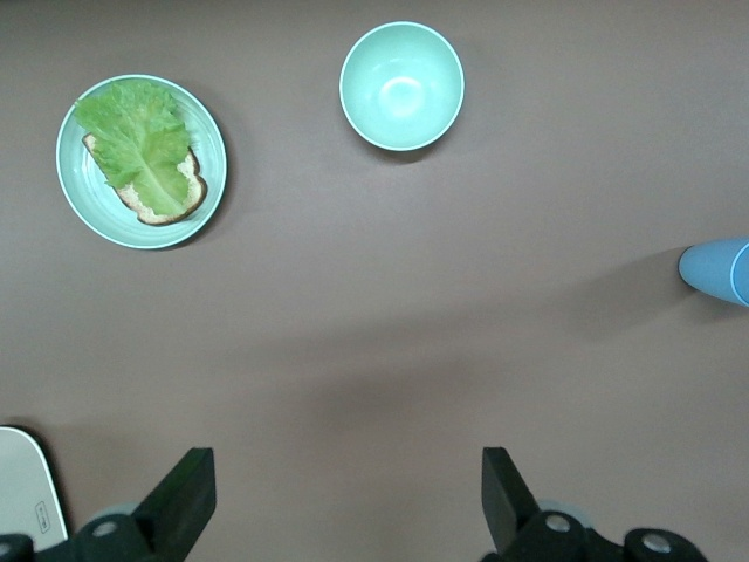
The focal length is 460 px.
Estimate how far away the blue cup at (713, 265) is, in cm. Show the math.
Real span ≈ 6.3 cm
Edge pixels: (713, 241), (713, 295)
Span in pixels = 295 - 241 = 54 px
Distance = focal length × real span / span in pixels = 460 × 6.3 / 54 = 53.7 cm
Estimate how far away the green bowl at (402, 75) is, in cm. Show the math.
Real span ≈ 13.8 cm
Edge pixels: (339, 86), (464, 86)
Span in pixels = 464 - 339 = 125 px
Distance = focal length × real span / span in pixels = 460 × 13.8 / 125 = 50.8 cm
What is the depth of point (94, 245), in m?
0.567
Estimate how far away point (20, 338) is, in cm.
58.2
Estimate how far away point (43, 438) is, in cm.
59.8
